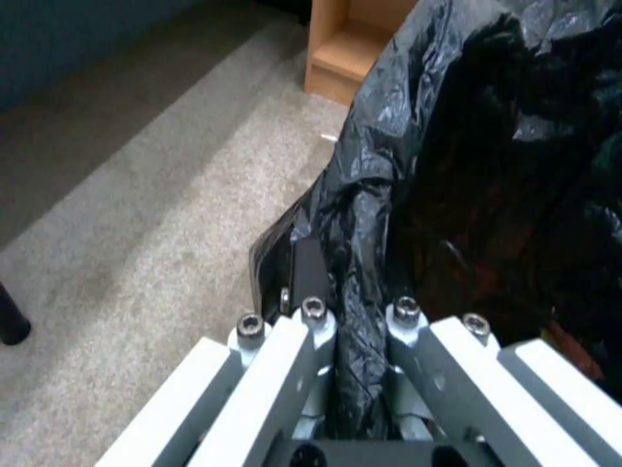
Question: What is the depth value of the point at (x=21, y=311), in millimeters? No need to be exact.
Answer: 380 millimeters

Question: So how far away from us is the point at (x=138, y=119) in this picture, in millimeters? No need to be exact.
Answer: 619 millimeters

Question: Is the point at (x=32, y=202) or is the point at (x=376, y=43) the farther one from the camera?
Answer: the point at (x=376, y=43)

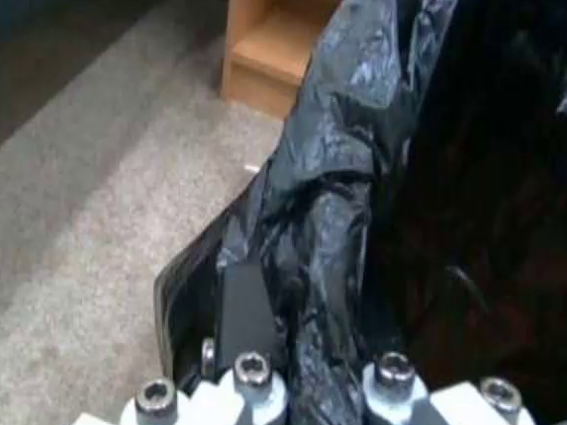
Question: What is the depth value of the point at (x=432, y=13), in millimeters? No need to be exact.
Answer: 138 millimeters

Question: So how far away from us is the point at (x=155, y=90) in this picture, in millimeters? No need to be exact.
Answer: 787 millimeters

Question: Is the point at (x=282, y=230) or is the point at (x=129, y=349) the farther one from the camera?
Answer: the point at (x=129, y=349)

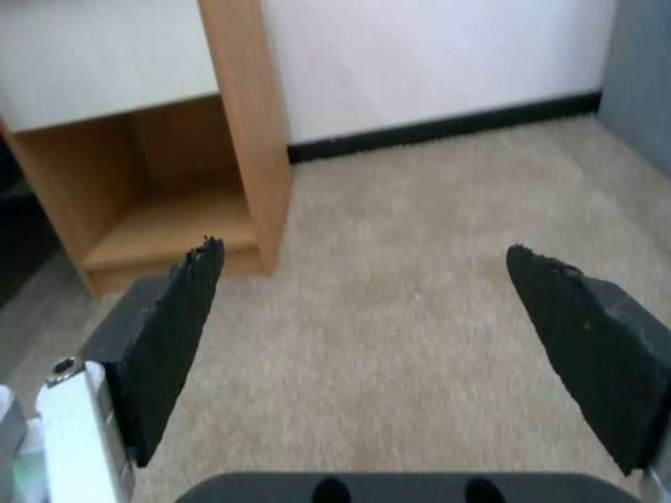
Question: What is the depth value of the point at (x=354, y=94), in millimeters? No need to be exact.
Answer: 905 millimeters

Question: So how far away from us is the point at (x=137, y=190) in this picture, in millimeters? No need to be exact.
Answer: 838 millimeters

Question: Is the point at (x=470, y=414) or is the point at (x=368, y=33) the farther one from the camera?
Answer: the point at (x=368, y=33)

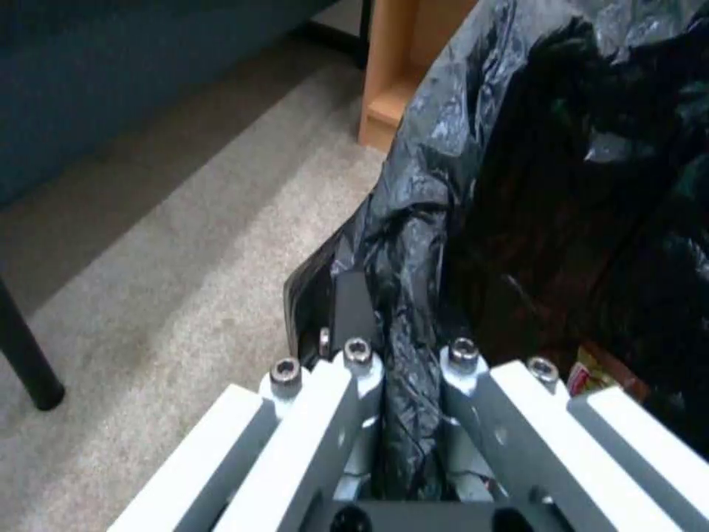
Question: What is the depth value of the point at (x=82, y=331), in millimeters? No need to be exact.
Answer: 453 millimeters

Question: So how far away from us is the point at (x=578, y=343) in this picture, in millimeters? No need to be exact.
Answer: 214 millimeters

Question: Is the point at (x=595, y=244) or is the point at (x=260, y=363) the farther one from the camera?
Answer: the point at (x=260, y=363)

